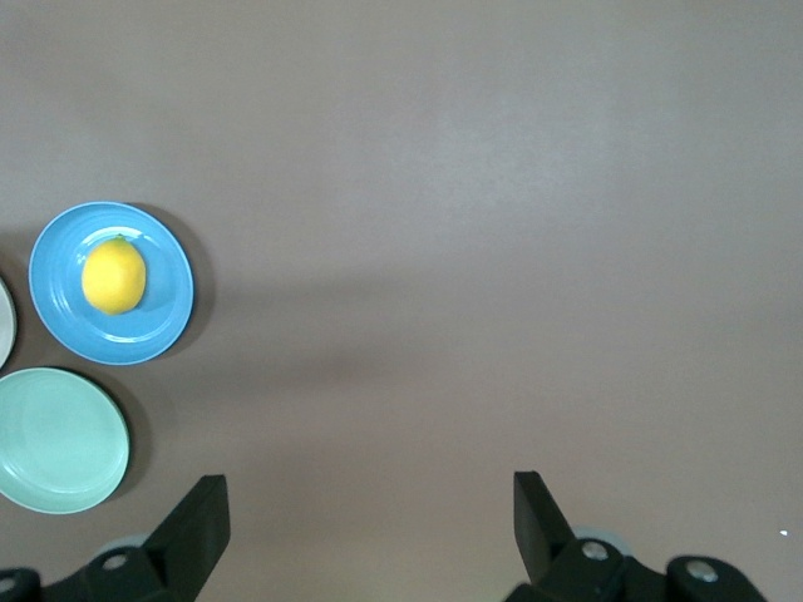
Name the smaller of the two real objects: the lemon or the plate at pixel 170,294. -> The lemon.
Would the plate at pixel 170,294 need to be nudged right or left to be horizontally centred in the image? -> Right.
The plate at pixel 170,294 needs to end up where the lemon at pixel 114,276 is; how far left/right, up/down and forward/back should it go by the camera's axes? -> Left 3.6 centimeters, up 1.9 centimeters, back 5.5 centimeters.
